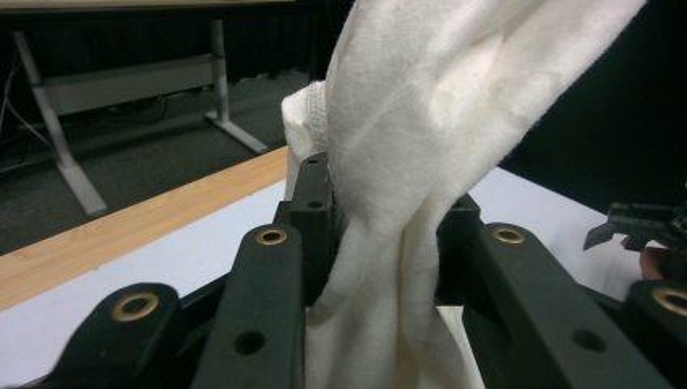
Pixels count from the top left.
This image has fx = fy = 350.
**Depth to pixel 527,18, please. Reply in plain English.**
About 2.9 inches.

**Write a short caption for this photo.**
A black robotic gripper holds up a piece of white cloth over a white surface with a wooden edge.

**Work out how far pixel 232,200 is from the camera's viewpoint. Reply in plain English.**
Roughly 20.3 inches.

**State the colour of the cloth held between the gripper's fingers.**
White

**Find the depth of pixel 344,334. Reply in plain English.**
3.4 inches.

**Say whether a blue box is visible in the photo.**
No

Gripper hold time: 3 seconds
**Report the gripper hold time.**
3 seconds

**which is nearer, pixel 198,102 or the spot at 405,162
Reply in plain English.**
The spot at 405,162 is closer to the camera.

